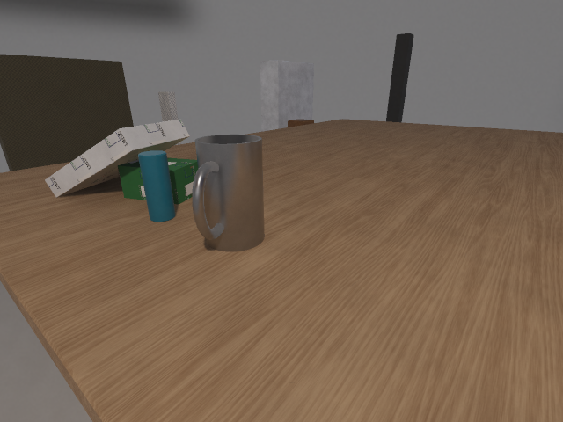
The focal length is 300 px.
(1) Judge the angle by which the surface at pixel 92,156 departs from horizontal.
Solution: 90°
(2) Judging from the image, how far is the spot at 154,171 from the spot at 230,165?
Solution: 13.0cm
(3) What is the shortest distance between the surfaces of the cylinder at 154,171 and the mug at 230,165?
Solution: 7.0cm
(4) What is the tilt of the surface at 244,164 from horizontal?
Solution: 90°
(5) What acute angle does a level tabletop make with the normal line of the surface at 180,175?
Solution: 0°
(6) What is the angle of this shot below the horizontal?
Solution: 22°
